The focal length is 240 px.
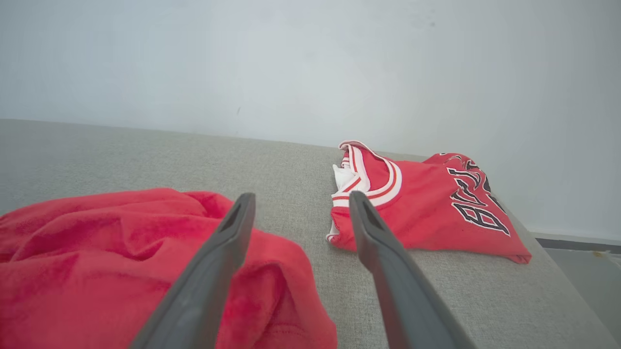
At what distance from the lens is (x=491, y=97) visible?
48.7 cm

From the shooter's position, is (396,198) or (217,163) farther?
(217,163)

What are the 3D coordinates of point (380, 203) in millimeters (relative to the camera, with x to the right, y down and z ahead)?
(70, 14, 238)

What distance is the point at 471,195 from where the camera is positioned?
0.28 metres

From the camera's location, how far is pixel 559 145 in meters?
0.53

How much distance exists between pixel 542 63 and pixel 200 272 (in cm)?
67.8

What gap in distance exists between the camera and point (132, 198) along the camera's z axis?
0.618ft

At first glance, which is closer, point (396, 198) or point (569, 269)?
point (396, 198)

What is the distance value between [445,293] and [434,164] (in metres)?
0.17

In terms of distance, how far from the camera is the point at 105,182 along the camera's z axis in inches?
10.43

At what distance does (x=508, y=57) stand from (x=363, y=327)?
1.880 feet

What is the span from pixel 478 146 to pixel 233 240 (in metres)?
0.64

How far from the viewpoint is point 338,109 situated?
523 millimetres

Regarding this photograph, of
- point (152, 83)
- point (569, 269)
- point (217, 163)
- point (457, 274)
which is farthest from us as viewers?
point (569, 269)

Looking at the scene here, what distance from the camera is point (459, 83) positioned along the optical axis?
0.48 metres

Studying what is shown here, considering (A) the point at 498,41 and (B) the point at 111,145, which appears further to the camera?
(A) the point at 498,41

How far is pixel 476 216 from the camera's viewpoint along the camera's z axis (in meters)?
0.25

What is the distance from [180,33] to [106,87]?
0.771 ft

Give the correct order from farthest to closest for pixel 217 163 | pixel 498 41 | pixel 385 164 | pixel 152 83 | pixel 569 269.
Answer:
pixel 569 269 → pixel 152 83 → pixel 498 41 → pixel 217 163 → pixel 385 164

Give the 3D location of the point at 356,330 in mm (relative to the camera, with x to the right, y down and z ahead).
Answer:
(33, 104, 170)

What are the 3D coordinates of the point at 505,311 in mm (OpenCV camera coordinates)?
(167, 105, 193)

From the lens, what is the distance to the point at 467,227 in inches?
9.19

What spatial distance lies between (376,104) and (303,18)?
221 mm
